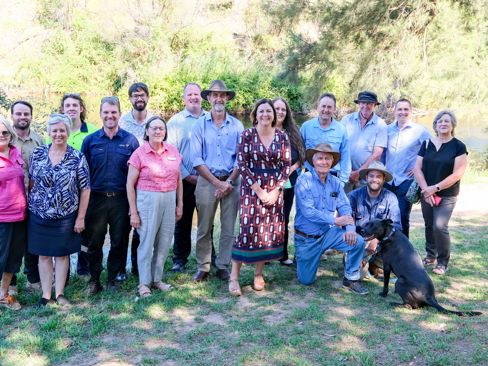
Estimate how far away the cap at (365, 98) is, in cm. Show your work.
Edges: (353, 101), (380, 103)
Physical span ≈ 28.2 cm
Span in the image = √((380 - 353)² + (103 - 101)²) = 27 px
Focal length ≈ 580 px
Distance = focal length · physical span / span in the image = 580 · 28.2 / 27 = 605.8 cm
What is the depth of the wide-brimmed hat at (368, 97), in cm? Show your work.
Edges: (353, 101), (380, 103)
Physical span ≈ 28.2 cm
Span in the image = √((380 - 353)² + (103 - 101)²) = 27 px
Distance = focal length · physical span / span in the image = 580 · 28.2 / 27 = 605.8 cm
